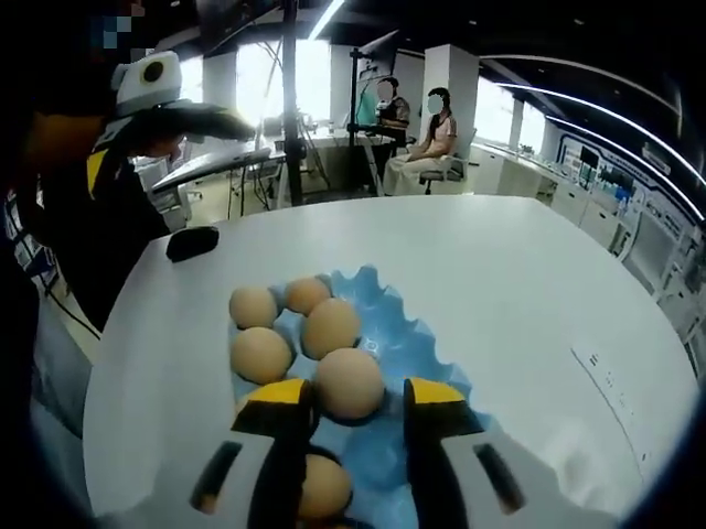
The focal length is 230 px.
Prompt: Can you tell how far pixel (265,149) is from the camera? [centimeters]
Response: 40.0 centimeters

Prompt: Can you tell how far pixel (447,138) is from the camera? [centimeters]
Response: 159.3 centimeters

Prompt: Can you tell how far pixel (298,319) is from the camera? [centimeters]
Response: 17.0 centimeters

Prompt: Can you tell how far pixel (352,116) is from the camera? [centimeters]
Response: 130.1 centimeters

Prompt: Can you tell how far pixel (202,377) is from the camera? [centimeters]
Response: 15.4 centimeters

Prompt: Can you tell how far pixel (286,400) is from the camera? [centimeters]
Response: 8.4 centimeters

